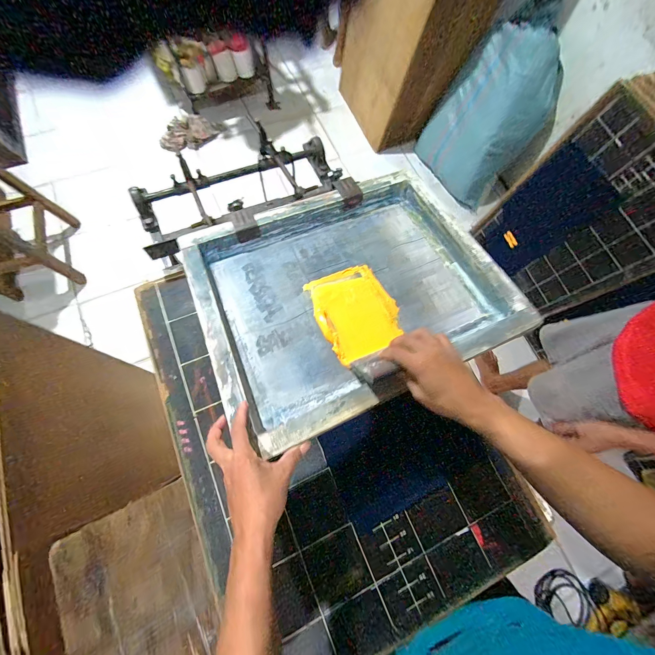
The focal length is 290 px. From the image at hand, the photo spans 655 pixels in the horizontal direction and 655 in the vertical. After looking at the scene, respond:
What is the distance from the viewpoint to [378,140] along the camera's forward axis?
5.980ft

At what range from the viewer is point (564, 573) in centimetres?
116.5

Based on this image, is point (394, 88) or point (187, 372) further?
point (394, 88)

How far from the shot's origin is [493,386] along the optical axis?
1.34m

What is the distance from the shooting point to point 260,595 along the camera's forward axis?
30.0cm

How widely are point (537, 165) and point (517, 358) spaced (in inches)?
37.22

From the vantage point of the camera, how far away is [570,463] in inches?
12.35

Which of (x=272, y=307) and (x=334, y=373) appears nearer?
(x=334, y=373)

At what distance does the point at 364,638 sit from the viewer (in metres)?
0.47

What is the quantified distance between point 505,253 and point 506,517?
137.1cm

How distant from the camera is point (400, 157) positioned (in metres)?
1.90

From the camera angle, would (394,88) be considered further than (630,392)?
Yes

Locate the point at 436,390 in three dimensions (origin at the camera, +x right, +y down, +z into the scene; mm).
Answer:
(141, 82, 372)

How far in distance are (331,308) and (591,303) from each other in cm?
138.1

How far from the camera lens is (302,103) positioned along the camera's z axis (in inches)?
76.24

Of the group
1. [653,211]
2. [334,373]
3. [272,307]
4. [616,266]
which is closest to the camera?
[334,373]

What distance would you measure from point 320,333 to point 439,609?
515 millimetres

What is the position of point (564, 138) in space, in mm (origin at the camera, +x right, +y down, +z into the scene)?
(961, -765, 1160)

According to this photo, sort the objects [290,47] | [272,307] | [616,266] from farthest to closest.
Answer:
[290,47] → [616,266] → [272,307]

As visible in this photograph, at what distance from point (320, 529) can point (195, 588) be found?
238mm

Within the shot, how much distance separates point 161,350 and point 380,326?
449 millimetres

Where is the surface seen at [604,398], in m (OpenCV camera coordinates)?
(0.643, 0.165, 0.664)

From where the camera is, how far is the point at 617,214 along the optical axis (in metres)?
1.06
